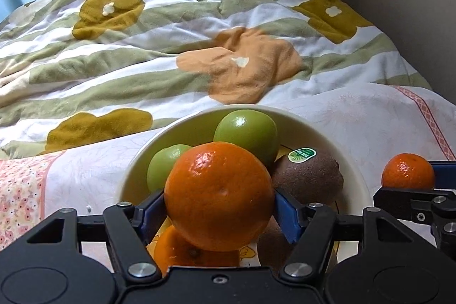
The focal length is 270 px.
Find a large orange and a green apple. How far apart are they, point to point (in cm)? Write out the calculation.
Large orange: pixel (219, 192), depth ≈ 11.8 cm
Green apple: pixel (251, 130), depth ≈ 20.2 cm
Offset across the image ≈ 3.8 cm
Depth offset = 20.2 - 11.8 = 8.4 cm
Distance = √(offset across the image² + depth offset²) = √(3.8² + 8.4²) = 9.2 cm
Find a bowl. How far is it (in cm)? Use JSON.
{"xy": [193, 130], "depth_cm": 23.3}
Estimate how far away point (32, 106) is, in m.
0.565
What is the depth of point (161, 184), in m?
0.186
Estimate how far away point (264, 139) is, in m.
0.202
